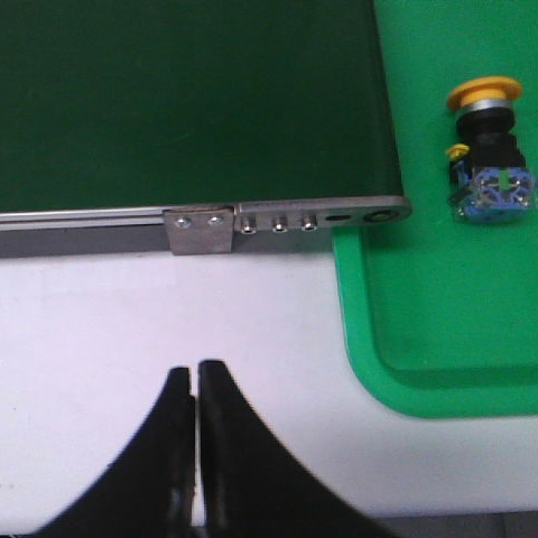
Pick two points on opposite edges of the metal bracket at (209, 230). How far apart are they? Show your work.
True span ≈ 3.2 cm
Endpoints: (167, 233), (233, 229)
Span in pixels = sqrt((233 - 167)^2 + (233 - 229)^2) = 66 px
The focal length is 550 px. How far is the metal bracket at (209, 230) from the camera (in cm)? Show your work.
Depth = focal length * true span / span in pixels = 550 * 3.2 / 66 = 26.7 cm
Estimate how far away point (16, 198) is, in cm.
25.2
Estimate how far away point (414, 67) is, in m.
0.344
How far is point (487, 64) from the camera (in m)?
0.343
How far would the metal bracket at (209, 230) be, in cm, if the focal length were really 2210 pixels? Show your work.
Depth = focal length * true span / span in pixels = 2210 * 3.2 / 66 = 107.2 cm
